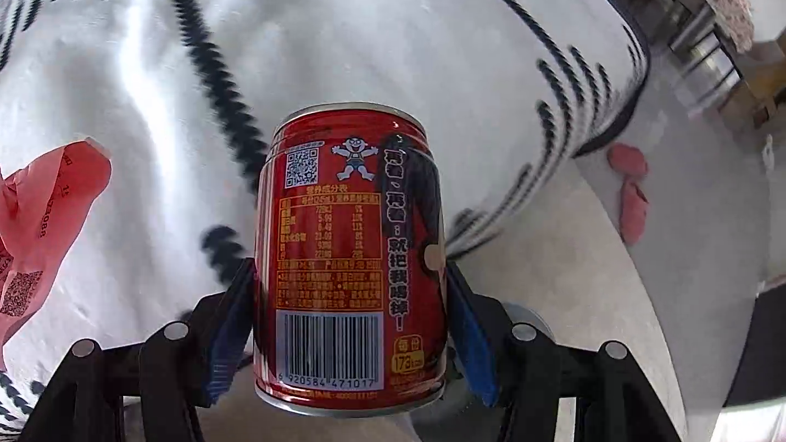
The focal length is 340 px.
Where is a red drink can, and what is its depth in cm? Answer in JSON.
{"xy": [351, 327], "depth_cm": 8.3}
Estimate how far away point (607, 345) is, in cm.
6.1
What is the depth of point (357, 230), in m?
0.092
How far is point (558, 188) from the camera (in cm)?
77.9
